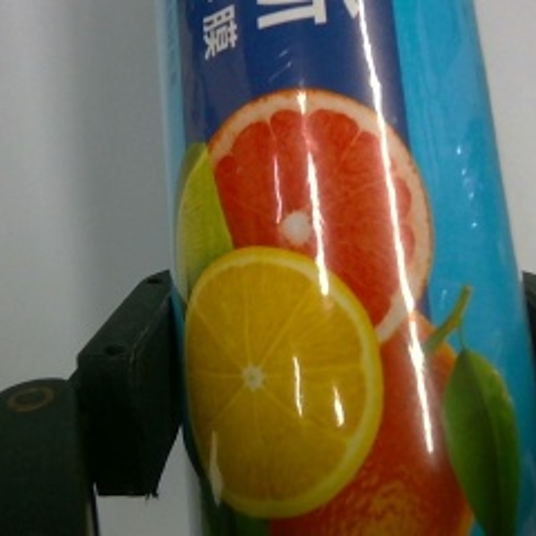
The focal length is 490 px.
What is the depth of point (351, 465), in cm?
6.4
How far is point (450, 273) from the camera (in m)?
0.069
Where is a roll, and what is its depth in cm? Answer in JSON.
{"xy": [331, 280], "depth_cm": 6.7}
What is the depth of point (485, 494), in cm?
6.6
